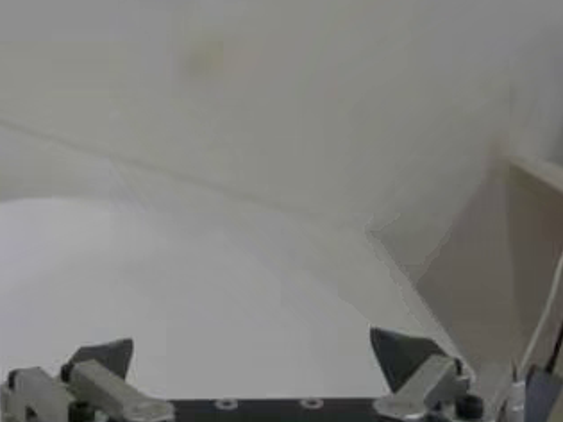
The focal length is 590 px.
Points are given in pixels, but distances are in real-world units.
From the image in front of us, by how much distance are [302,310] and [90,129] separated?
1.213ft

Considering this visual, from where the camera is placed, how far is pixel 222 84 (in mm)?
693

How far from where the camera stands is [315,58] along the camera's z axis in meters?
0.699

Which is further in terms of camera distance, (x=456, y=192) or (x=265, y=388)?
(x=456, y=192)

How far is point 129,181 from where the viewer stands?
0.638m

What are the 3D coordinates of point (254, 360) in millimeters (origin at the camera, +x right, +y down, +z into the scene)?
(-19, 98, 389)

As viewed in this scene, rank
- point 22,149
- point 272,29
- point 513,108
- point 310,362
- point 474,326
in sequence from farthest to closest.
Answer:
point 474,326 → point 513,108 → point 272,29 → point 22,149 → point 310,362

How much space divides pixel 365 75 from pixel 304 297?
0.337 meters

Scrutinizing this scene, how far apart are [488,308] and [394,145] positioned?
0.903ft

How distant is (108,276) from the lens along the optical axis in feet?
1.376

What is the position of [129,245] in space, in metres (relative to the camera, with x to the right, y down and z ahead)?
(-0.122, 0.028, 0.462)

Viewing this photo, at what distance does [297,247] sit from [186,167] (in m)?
0.181

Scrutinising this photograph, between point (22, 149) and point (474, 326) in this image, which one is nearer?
point (22, 149)

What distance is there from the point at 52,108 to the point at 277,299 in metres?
0.383

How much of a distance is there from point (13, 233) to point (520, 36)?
2.024 feet

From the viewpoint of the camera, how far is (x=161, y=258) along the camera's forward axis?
18.42 inches

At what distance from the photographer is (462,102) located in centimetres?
74.3

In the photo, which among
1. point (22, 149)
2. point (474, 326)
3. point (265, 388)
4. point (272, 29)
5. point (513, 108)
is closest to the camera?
point (265, 388)

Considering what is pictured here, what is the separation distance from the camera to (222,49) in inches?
26.77

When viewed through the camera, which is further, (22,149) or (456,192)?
(456,192)

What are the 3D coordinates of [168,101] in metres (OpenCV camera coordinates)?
(-0.135, -0.130, 0.688)

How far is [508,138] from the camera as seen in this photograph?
0.766 meters

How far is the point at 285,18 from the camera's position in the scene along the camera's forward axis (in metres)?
0.681
